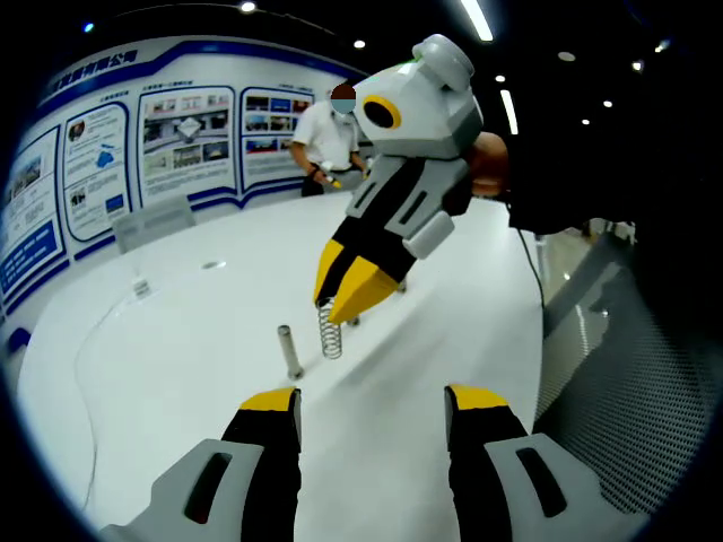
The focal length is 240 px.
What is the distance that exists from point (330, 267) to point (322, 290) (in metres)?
0.018

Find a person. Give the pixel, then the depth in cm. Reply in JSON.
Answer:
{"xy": [328, 142], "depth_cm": 137.5}

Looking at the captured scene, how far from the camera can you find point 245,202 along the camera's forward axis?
2.133 metres

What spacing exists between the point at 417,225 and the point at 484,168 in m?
0.075

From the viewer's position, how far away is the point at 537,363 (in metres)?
0.214

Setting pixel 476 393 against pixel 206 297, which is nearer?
pixel 476 393

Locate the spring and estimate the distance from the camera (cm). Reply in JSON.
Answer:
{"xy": [330, 330], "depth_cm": 17.1}

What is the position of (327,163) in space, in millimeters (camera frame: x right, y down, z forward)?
(-260, -740, 1412)

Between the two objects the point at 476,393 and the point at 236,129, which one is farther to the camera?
the point at 236,129

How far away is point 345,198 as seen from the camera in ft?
4.107

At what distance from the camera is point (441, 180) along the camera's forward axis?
0.132 metres

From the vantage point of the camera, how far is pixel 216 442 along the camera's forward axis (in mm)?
53

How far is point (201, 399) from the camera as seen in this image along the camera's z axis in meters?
0.170

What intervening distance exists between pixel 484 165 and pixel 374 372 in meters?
0.205

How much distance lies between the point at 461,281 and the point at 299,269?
0.292 metres

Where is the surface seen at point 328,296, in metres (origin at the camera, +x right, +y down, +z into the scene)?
(-0.028, 0.013, 0.168)

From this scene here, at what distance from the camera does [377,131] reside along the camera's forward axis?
5.58 inches

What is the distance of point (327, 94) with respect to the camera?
2.347 metres

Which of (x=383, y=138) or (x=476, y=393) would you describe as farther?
(x=383, y=138)
